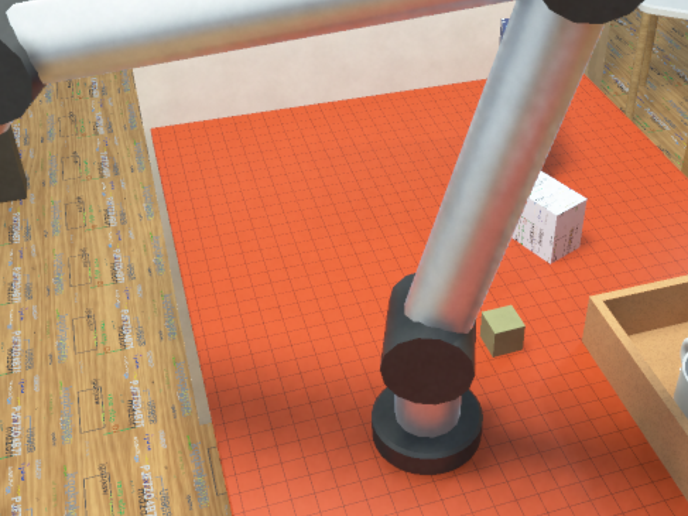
Give me the direct distance from pixel (558, 23) to pixel (116, 386). I need it in cm. Leave out the unit.
167.0
How much more remote from the camera is pixel (379, 424) than pixel (476, 218)? I need it in cm. Leave out the unit.
20.7
How distant is the block at pixel (502, 331) from pixel (671, 383)? I need it in cm. Leave out the unit.
21.2
Pixel (375, 406) to pixel (430, 375), how far? I need it in cm. Leave out the unit.
14.0
Which one is more in the foreground, pixel (558, 23) or the block at pixel (502, 331)?
pixel (558, 23)
I need to know which is nearer the camera, pixel (116, 386) or pixel (375, 406).
pixel (375, 406)
